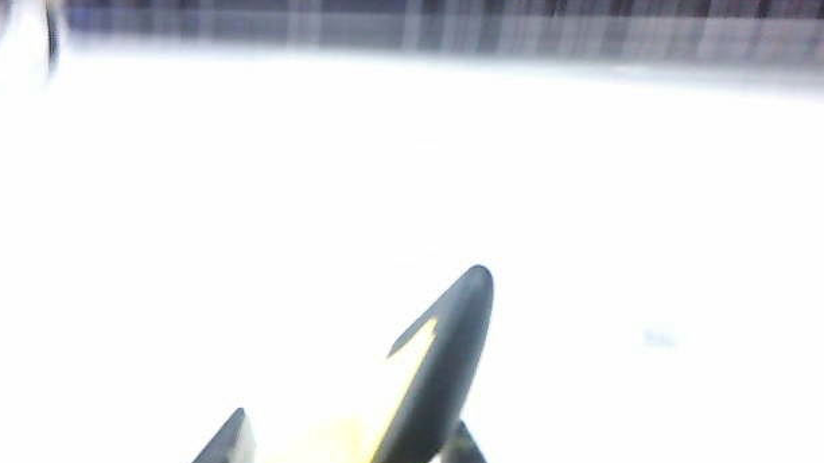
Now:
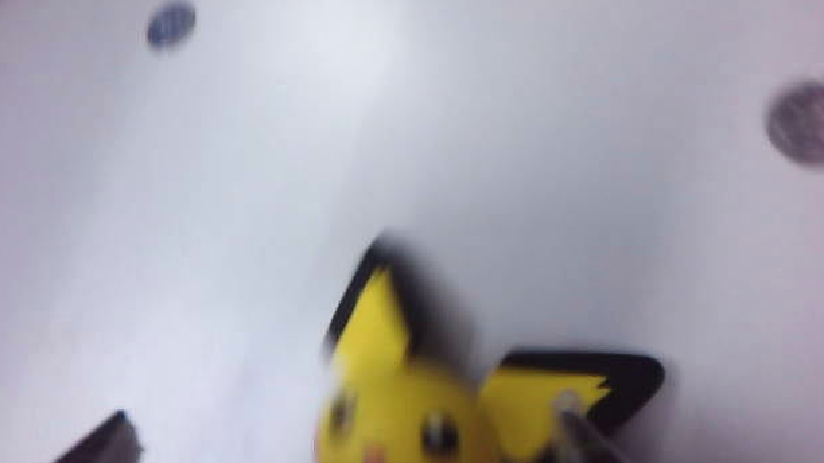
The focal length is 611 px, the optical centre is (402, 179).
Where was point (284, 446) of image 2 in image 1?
out of view
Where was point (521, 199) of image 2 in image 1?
hidden
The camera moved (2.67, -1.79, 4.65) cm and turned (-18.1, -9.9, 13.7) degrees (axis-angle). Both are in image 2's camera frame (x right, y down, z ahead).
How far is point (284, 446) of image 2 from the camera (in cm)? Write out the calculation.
In image 1: out of view, so can't triangulate
Estimated depth ≈ 13.6 cm
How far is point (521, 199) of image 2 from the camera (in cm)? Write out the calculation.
In image 1: hidden, so can't triangulate
Estimated depth ≈ 13.4 cm
